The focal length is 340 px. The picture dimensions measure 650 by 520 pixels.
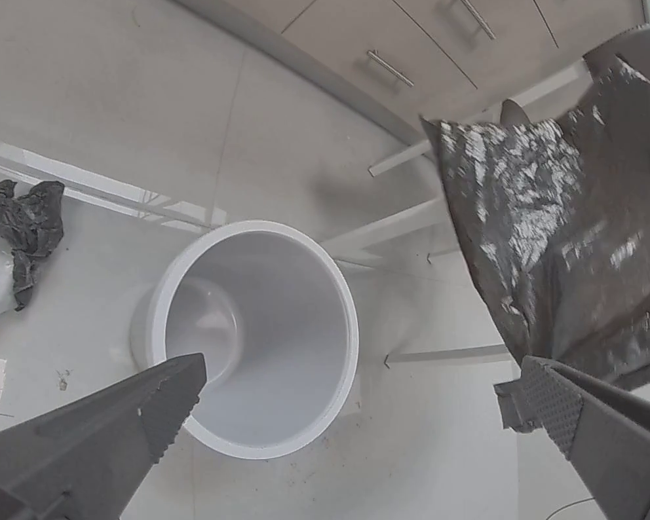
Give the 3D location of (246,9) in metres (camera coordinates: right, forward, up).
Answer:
(-0.165, 0.542, 0.479)

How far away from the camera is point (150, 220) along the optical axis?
50.4 centimetres

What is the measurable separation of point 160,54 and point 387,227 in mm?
536

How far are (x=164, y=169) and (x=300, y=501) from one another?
2.103 feet

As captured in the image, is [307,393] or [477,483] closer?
[307,393]

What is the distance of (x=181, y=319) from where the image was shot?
51.4 centimetres

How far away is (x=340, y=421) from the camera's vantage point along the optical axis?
682mm

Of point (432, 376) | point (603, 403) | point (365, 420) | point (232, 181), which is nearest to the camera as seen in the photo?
point (603, 403)

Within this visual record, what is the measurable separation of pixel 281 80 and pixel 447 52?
0.397 metres

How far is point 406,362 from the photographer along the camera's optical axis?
75.8 cm

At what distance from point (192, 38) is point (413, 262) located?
2.630 ft

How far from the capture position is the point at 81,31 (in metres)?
0.434

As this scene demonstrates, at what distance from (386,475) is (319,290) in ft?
1.896

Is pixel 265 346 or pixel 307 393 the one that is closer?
pixel 307 393

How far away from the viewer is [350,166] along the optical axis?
2.813 ft

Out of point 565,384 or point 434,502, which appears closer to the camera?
point 565,384

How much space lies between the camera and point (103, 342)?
431mm

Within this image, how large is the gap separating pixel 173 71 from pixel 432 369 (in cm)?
96.6

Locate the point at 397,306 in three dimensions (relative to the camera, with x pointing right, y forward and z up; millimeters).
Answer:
(185, 875, -124)

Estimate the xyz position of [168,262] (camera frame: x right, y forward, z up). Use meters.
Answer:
(-0.246, 0.514, -0.010)

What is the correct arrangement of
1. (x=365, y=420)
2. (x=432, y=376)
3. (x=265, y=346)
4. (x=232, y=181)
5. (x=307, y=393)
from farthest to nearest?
(x=432, y=376) → (x=365, y=420) → (x=232, y=181) → (x=265, y=346) → (x=307, y=393)

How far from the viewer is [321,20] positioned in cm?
56.7

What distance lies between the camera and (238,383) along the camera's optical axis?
50.2 cm
